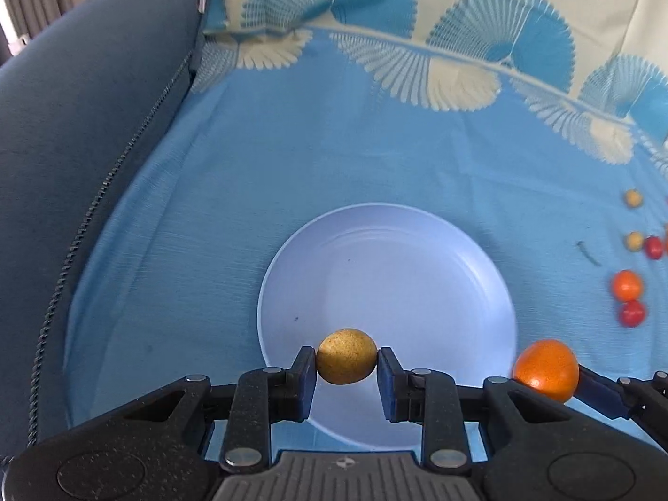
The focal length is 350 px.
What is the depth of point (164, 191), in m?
0.292
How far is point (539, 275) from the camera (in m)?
0.301
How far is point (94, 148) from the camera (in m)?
0.230
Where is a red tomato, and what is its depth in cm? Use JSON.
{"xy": [633, 312], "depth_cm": 27.3}
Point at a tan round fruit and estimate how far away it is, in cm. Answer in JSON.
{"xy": [346, 356], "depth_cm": 13.4}
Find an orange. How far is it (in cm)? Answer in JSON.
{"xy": [547, 367], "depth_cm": 14.9}
